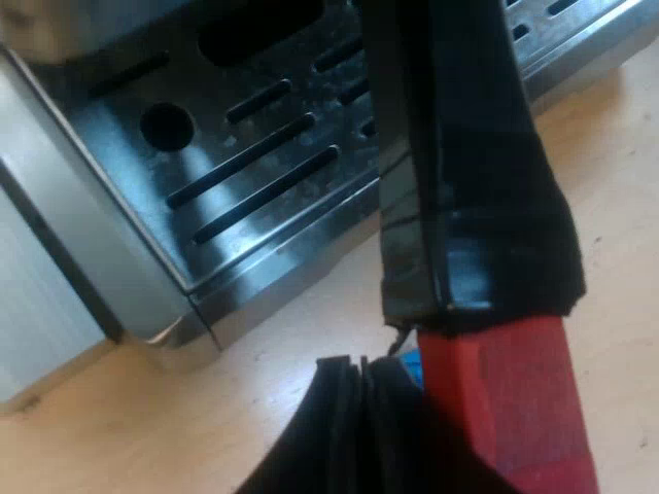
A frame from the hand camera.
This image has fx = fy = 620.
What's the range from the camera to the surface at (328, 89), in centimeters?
about 24.6 cm
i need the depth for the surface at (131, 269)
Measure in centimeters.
about 21.6 cm
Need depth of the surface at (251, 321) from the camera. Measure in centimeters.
about 24.9 cm
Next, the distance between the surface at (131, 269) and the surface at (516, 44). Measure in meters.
about 0.186 m
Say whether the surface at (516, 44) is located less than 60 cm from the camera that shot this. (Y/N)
Y
